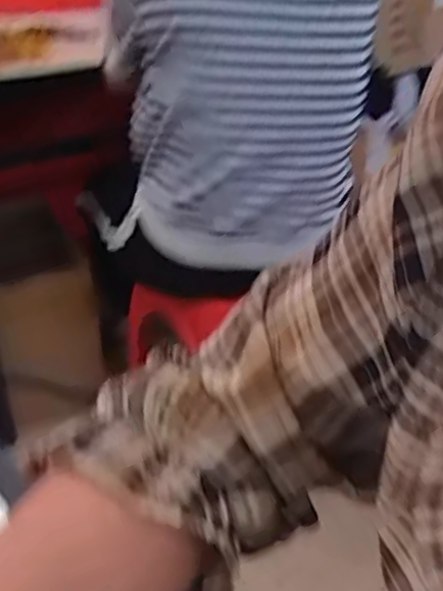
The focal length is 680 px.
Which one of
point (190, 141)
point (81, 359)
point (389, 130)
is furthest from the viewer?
point (389, 130)

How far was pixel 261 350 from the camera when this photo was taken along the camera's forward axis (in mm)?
289

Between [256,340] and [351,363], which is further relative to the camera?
[256,340]

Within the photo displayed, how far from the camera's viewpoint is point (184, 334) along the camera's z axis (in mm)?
1356

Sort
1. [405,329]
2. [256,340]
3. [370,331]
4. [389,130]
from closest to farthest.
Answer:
1. [405,329]
2. [370,331]
3. [256,340]
4. [389,130]

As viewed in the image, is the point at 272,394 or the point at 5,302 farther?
the point at 5,302

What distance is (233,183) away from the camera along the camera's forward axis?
0.954 metres

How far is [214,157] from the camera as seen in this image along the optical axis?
938mm

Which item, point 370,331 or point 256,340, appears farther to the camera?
point 256,340

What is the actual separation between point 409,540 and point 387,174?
13.9cm

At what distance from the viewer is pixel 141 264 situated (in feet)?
3.858

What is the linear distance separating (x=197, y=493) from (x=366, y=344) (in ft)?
0.299

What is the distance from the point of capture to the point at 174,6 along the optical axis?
2.843 feet

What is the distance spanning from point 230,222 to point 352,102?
0.780ft

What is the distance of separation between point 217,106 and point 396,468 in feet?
2.400

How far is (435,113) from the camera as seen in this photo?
21.3cm

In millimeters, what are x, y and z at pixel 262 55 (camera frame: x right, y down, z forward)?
(55, -316, 904)

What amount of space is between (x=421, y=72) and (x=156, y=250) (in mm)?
1210

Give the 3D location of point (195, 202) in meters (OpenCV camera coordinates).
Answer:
(-0.036, -0.131, 0.970)

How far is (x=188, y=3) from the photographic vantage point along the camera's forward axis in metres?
0.862

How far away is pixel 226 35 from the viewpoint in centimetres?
88.1

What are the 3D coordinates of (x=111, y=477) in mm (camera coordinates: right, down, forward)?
(-43, 71, 264)

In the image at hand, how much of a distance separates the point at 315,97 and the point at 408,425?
0.766 meters
